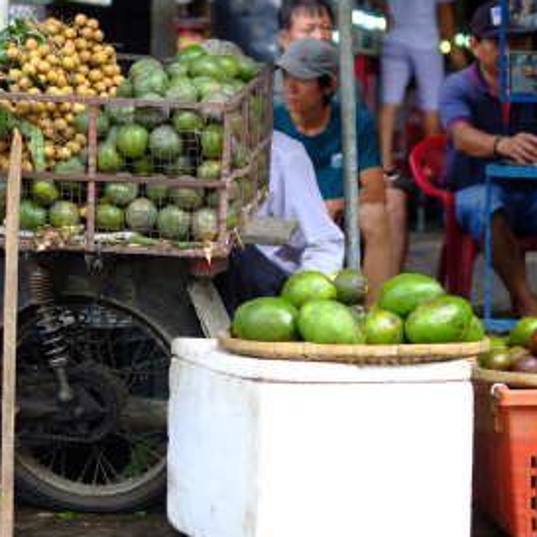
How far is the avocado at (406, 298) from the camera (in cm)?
409.0
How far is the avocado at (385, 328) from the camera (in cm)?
392.0
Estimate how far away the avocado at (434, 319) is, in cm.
390.0
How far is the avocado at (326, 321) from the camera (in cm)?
386.9
